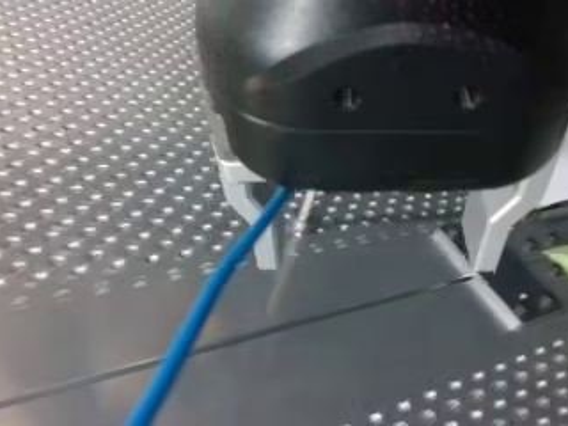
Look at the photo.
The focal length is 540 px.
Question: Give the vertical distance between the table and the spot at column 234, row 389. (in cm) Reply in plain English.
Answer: It's 0.0 centimetres up.

